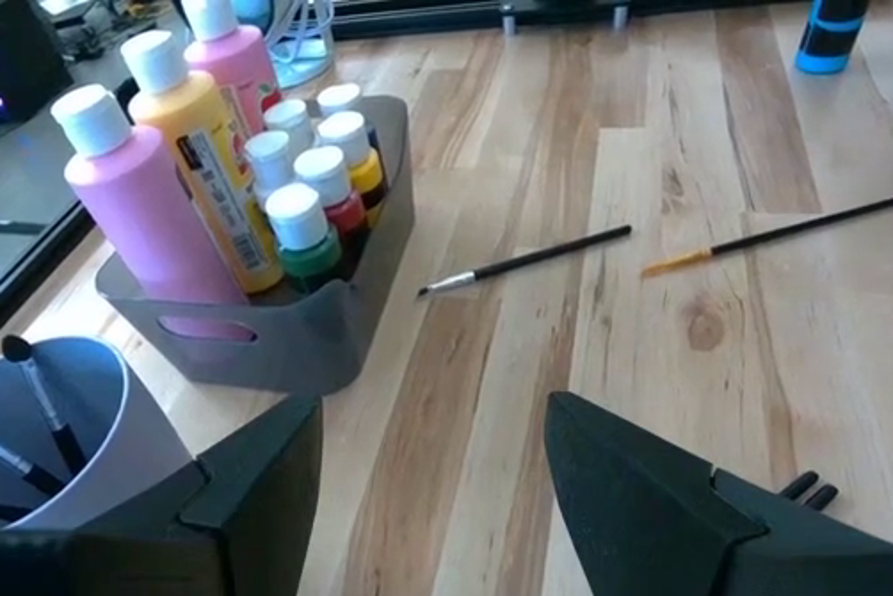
**If someone wants to set a spoon beside the pink bottle at <121, 177> on the side opposite the gripper, which side, right or left, in the camera's view should they use?
A) right
B) left**
B)

**When laying out callouts, which side of the pink bottle at <121, 177>, left or right, is nearer the gripper?
A) left
B) right**
B)

